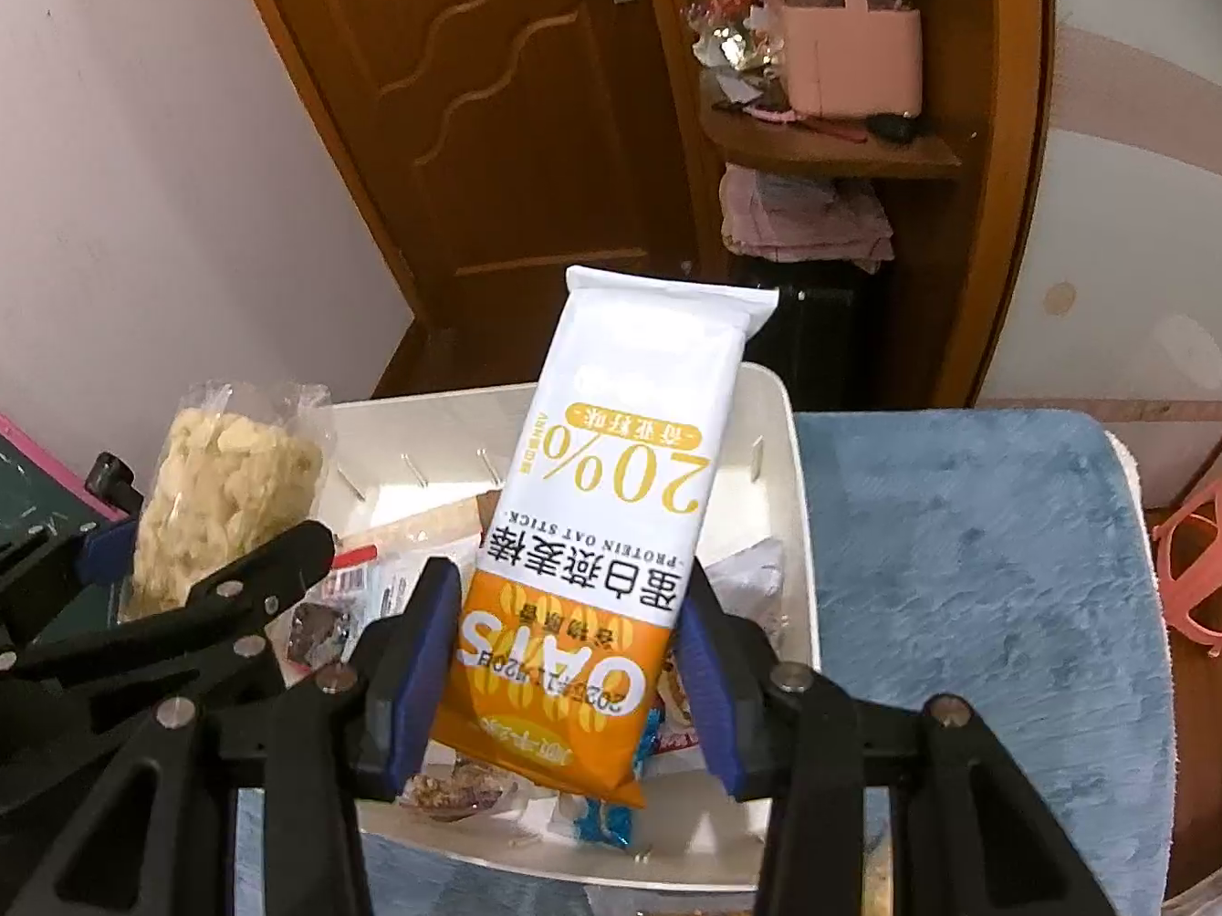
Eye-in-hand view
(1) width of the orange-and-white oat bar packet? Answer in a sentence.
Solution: In reality, the orange-and-white oat bar packet is 4.1 cm wide.
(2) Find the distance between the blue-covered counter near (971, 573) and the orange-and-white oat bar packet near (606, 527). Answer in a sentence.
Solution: A string stretched from the blue-covered counter to the orange-and-white oat bar packet would measure 27.2 cm.
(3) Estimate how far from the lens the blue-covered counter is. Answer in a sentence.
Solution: In this image, the depth of the blue-covered counter is roughly 24.7 cm.
